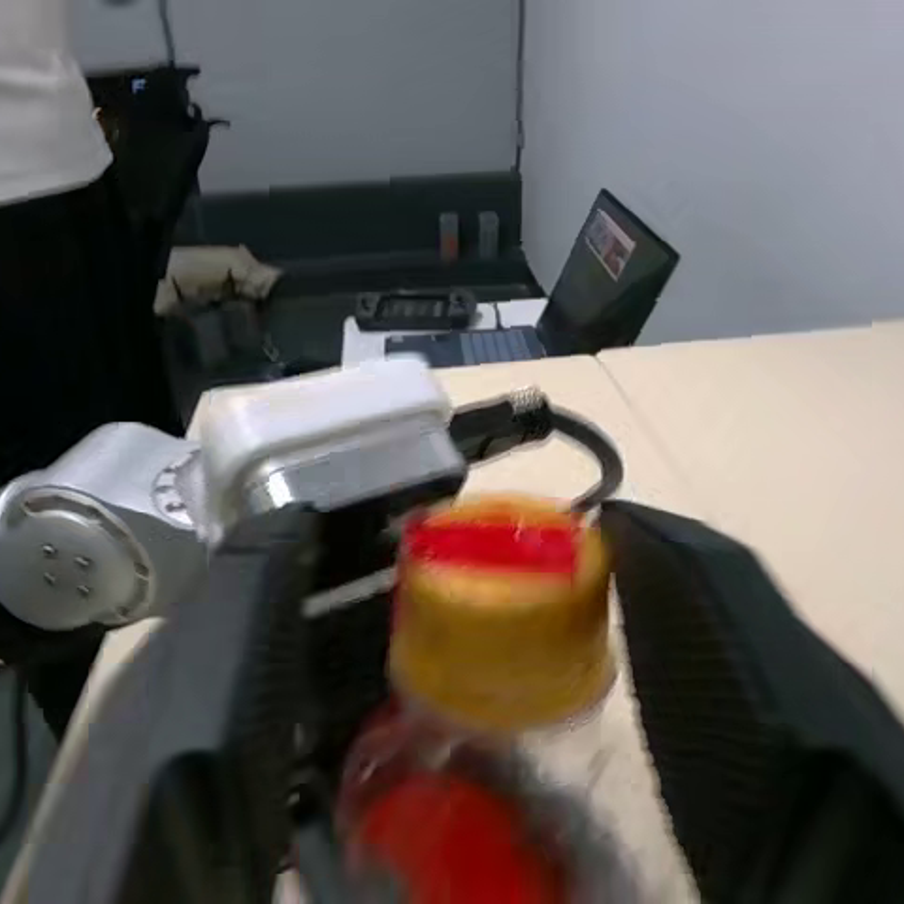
In top-left-origin pixel coordinates, would checking whether the y of the yellowish cap near (500, 648) is below the y of the laptop numerically return true?
(a) yes
(b) no

b

For a loop over y counting down from height-1 in top-left-origin pixel coordinates, which is reached first, the laptop or the yellowish cap near (500, 648)?
(a) the yellowish cap
(b) the laptop

a

Would the horizontal pixel coordinate of the centre be larger than that of the laptop?
(a) yes
(b) no

b

Someone sees this photo reflected in a mirror. Which half, left or right, should they look at to find the laptop?
(a) left
(b) right

a

If someone denied that the laptop is farther from the camera than the yellowish cap near (500, 648), would they be wrong or right?
(a) wrong
(b) right

a

